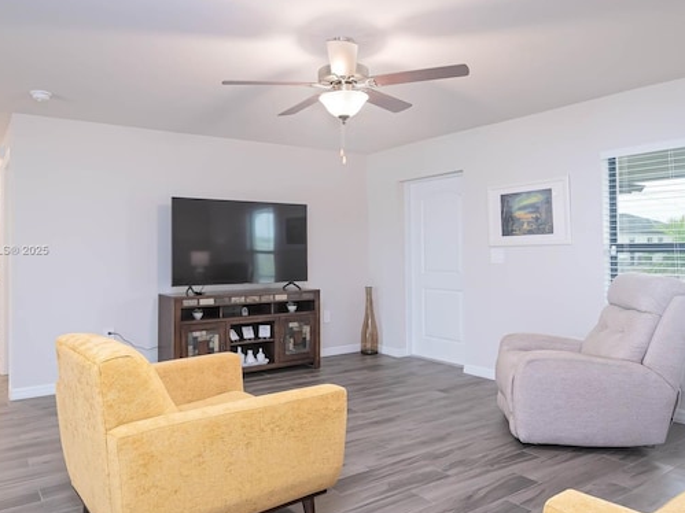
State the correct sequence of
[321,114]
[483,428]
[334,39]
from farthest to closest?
[321,114]
[483,428]
[334,39]

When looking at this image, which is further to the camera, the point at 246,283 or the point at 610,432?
the point at 246,283

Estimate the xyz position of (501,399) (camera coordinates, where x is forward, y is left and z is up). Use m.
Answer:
(3.56, -1.09, -0.99)

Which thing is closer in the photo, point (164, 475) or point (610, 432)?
point (164, 475)

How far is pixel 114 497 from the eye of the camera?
5.23ft

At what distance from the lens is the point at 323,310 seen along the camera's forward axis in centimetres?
583

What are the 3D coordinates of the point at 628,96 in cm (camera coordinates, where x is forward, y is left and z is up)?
(391, -213, 120)

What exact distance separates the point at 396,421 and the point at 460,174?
2770 millimetres

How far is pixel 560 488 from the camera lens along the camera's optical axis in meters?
2.59

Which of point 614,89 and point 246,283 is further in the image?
point 246,283

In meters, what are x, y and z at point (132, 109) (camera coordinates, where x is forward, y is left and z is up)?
(3.99, 1.70, 1.20)

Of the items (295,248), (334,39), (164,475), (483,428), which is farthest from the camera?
(295,248)

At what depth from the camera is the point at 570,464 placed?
292 centimetres

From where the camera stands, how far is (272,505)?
1.96 metres

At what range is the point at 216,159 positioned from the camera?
16.7 ft

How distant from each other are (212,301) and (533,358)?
2745 mm

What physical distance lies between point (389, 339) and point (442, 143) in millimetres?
2310

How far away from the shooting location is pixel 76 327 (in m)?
4.30

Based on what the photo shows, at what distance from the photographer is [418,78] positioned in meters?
2.53

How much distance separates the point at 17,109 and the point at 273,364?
10.4 feet

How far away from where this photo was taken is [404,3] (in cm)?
241

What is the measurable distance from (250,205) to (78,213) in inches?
61.7

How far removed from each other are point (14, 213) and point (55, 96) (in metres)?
1.08
